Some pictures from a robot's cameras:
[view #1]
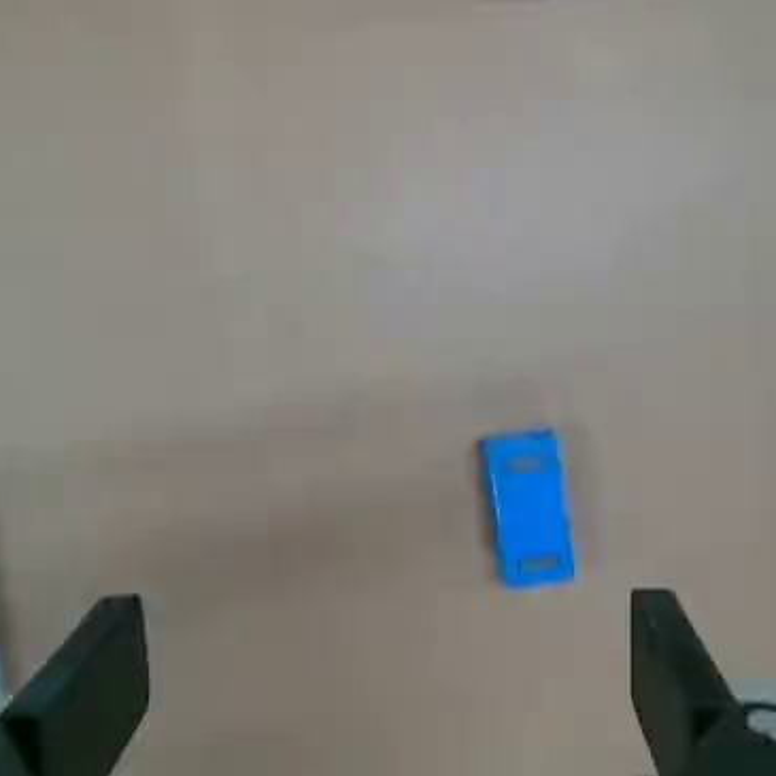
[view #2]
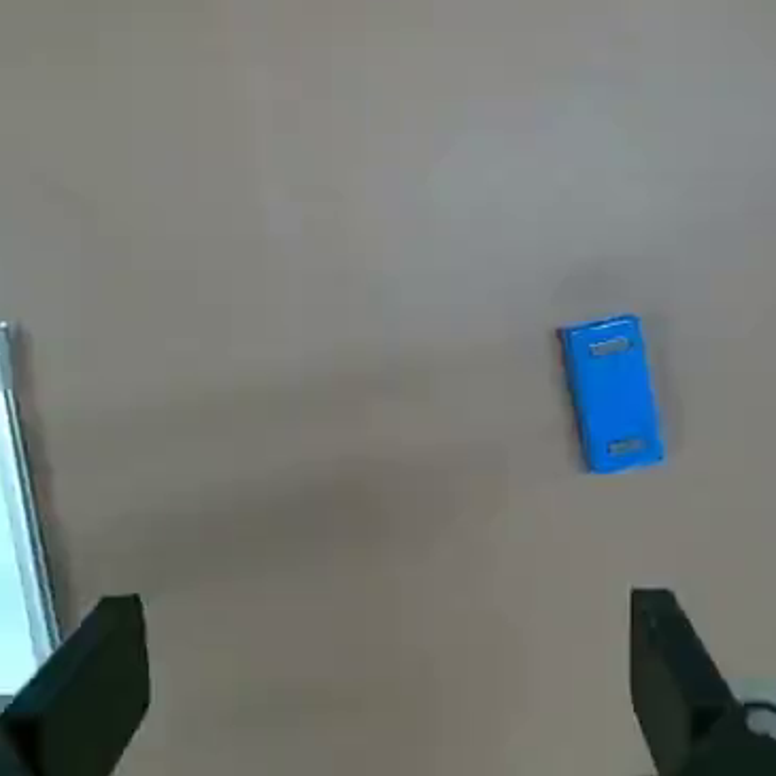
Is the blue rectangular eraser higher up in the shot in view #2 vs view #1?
Yes.
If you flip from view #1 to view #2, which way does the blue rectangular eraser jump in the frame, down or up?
Up.
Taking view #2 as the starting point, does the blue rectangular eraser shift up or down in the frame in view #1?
Down.
